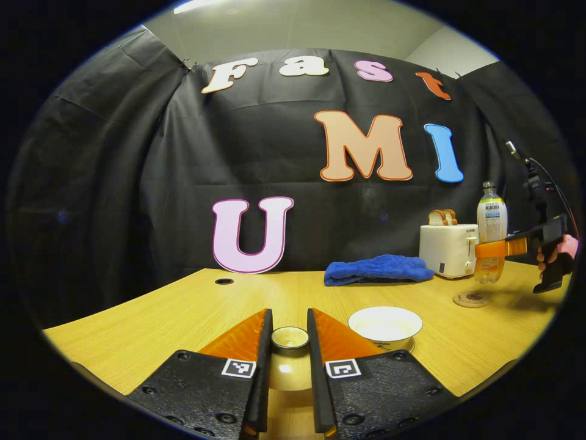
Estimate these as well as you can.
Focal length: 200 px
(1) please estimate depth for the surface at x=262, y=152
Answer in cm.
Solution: 66.8
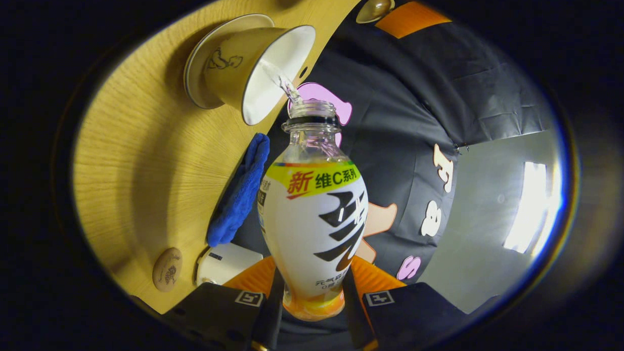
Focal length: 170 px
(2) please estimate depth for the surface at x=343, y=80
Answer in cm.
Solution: 63.9
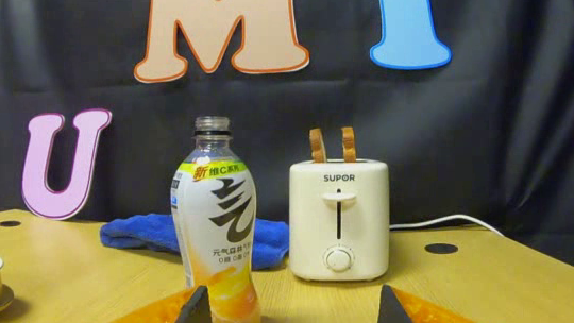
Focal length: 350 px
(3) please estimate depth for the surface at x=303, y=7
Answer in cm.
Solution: 64.9
